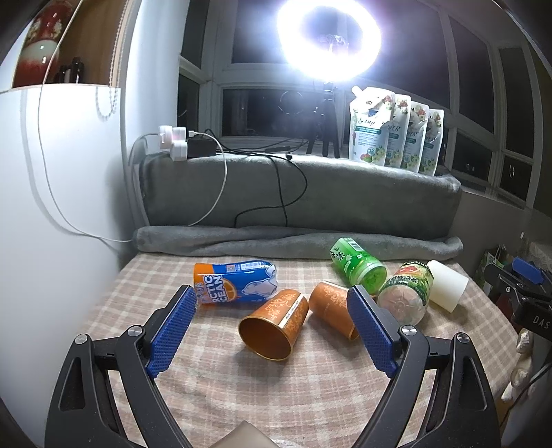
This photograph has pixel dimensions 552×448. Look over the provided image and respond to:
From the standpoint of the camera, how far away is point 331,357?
9.34 inches

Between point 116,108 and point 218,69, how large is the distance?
0.82 metres

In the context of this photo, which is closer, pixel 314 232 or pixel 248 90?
pixel 314 232

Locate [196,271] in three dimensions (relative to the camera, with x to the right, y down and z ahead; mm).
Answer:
(-110, 62, 293)

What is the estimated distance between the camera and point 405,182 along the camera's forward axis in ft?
1.34

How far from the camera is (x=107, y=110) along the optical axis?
0.30 m

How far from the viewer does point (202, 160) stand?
0.41m

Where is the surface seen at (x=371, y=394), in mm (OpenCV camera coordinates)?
(120, 200, 177)

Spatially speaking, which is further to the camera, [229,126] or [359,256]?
[229,126]

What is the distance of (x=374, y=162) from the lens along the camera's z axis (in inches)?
19.84

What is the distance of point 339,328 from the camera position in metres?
0.26

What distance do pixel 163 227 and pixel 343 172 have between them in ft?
1.33

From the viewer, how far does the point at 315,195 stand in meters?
0.43

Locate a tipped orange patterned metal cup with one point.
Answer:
[273,326]

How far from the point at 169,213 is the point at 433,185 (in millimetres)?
646

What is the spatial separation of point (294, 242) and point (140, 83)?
0.56 meters

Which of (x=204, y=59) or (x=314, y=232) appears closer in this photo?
(x=314, y=232)

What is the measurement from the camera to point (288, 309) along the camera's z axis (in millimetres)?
246
